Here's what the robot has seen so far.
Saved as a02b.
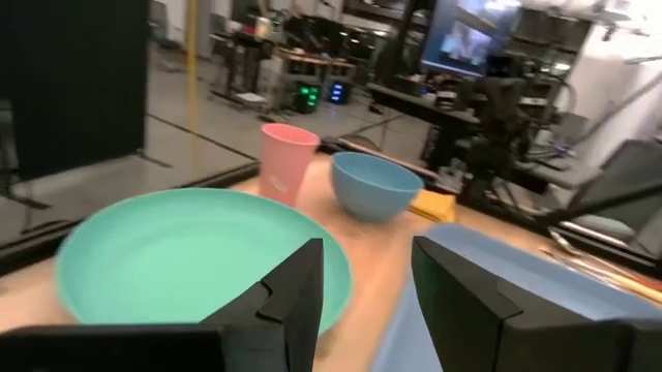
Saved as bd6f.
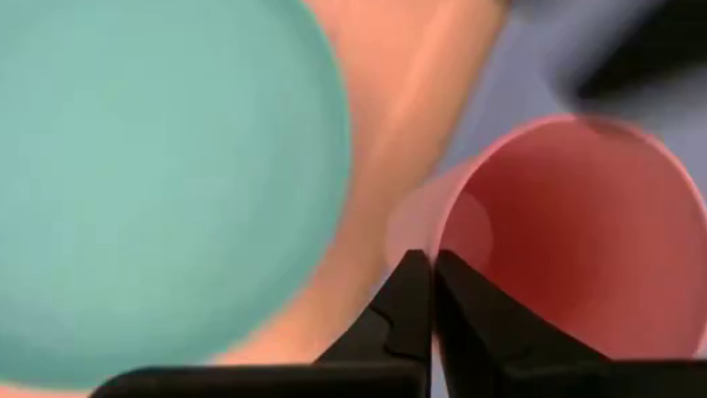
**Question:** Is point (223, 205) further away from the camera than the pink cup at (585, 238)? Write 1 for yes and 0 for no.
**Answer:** 1

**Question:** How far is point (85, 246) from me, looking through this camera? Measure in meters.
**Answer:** 0.25m

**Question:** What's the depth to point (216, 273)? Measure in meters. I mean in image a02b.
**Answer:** 0.33m

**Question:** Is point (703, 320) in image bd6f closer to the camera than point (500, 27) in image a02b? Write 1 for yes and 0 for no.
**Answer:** 1

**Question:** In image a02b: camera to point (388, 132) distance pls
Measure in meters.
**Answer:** 4.06m

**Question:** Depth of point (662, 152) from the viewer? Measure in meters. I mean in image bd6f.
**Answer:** 0.11m

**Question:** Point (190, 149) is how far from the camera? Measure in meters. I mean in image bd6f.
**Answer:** 0.26m

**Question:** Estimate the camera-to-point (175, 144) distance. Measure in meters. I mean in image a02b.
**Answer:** 2.91m

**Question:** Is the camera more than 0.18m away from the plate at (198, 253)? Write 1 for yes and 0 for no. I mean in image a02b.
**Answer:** 1

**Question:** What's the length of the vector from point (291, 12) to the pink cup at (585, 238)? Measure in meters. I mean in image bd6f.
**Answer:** 0.20m

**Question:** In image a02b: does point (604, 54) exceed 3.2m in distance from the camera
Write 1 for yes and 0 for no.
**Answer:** 1

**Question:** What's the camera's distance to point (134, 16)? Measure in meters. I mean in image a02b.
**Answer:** 2.11m

